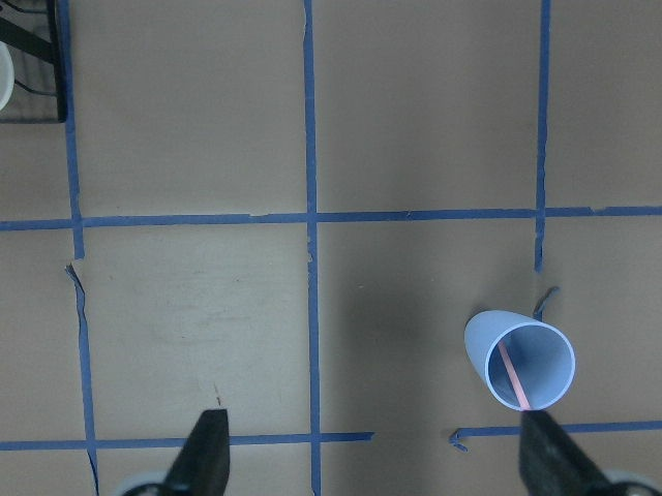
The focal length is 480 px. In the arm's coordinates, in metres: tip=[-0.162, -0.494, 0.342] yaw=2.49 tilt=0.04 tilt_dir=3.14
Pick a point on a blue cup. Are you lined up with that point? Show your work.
Blue cup: pixel (541, 353)
Where the gripper would land: (336, 276)
Offset right in the picture ≈ 0.196 m
Offset up in the picture ≈ -0.072 m
Picture right, in the arm's axes = (cos(yaw), sin(yaw)) = (cos(2.49), sin(2.49)) = (-0.795, 0.606)
Picture up, in the arm's axes = (-sin(yaw), cos(yaw)) = (-0.606, -0.795)
Move = offset right · picture right + offset up · picture up = 0.196 · (-0.795, 0.606) + (-0.072) · (-0.606, -0.795) = (-0.112, 0.176) m
Goal = tip + move = (-0.162, -0.494) + (-0.112, 0.176) = (-0.274, -0.318) m
Distance to move = √((-0.112)² + 0.176²) = 0.209 m
Lined up (within 0.02 m)? 0.209 ≥ 0.02, so no
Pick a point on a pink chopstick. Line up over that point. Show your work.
Pink chopstick: pixel (515, 382)
Where the gripper would land: (336, 276)
Offset right in the picture ≈ 0.159 m
Offset up in the picture ≈ -0.090 m
Picture right, in the arm's axes = (cos(yaw), sin(yaw)) = (cos(2.49), sin(2.49)) = (-0.795, 0.606)
Picture up, in the arm's axes = (-sin(yaw), cos(yaw)) = (-0.606, -0.795)
Move = offset right · picture right + offset up · picture up = 0.159 · (-0.795, 0.606) + (-0.090) · (-0.606, -0.795) = (-0.072, 0.168) m
Goal = tip + move = (-0.162, -0.494) + (-0.072, 0.168) = (-0.234, -0.326) m
Distance to move = √((-0.072)² + 0.168²) = 0.183 m
Lined up before the move (within 0.02 m)? 0.183 ≥ 0.02, so no
